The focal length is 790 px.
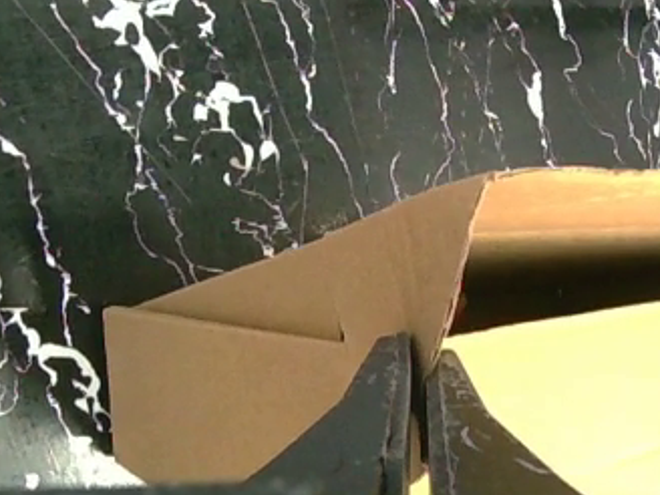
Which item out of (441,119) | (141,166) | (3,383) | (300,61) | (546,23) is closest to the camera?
(3,383)

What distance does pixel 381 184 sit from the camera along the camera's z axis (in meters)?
0.395

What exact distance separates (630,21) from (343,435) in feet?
1.585

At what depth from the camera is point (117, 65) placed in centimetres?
33.7

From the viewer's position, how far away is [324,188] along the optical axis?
380 millimetres

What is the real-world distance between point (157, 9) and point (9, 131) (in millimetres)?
81

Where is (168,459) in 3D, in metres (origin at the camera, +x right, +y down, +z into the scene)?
(-0.054, 0.071, 0.272)

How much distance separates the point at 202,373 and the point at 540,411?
0.103m

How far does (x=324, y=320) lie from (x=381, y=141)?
0.235 meters

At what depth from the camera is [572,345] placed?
189 mm

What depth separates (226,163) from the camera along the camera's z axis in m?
0.357

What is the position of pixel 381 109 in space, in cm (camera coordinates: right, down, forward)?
(2.7, -6.9, 39.7)

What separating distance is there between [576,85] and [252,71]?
21.2cm

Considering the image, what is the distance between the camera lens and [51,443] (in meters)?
0.317

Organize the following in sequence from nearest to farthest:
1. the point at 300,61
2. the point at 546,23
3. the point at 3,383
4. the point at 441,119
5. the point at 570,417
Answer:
the point at 570,417, the point at 3,383, the point at 300,61, the point at 441,119, the point at 546,23

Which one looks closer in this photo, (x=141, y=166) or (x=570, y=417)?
(x=570, y=417)

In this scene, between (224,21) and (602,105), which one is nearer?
(224,21)

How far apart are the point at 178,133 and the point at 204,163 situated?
17mm

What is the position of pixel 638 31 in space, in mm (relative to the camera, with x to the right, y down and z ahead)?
(204, -144, 499)

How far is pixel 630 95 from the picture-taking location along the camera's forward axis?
491 millimetres

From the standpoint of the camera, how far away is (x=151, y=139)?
342mm

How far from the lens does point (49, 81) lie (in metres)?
0.324

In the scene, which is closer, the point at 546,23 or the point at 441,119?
the point at 441,119
